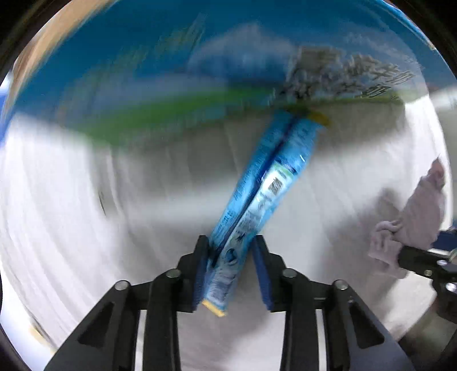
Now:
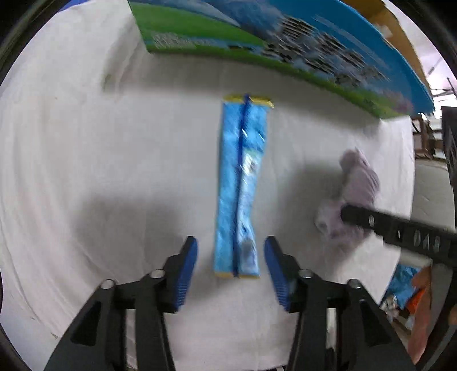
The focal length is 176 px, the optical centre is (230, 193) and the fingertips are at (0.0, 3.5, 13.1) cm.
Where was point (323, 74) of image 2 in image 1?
[348, 94]
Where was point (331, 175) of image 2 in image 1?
[382, 206]
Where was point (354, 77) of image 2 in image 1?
[383, 85]
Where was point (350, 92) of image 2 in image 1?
[377, 97]
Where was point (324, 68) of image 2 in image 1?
[350, 89]
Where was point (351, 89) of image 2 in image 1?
[378, 94]
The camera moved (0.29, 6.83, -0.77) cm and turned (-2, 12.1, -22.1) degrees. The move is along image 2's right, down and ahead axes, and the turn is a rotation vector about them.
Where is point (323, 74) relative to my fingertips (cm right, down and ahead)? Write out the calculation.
In image 1: (348, 94)
Lens distortion: too large to triangulate
Depth by eye ≈ 12.7 cm
Right of the camera ≈ 9.4 cm
Down from the camera ≈ -11.9 cm
From the fingertips = (right, down, depth) − fingertips = (9.4, -11.9, 12.7) − (0.0, 3.5, 13.1) = (9.4, -15.4, -0.4) cm
If I closed now, would that point be between the fingertips? no
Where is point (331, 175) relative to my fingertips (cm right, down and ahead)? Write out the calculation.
In image 1: (382, 206)
Lens distortion: too large to triangulate
Depth by eye ≈ 14.5 cm
Right of the camera ≈ 9.5 cm
Down from the camera ≈ -1.7 cm
From the fingertips = (right, down, depth) − fingertips = (9.5, -1.7, 14.5) − (0.0, 3.5, 13.1) = (9.5, -5.2, 1.4) cm
If I closed now, would that point be between the fingertips? no
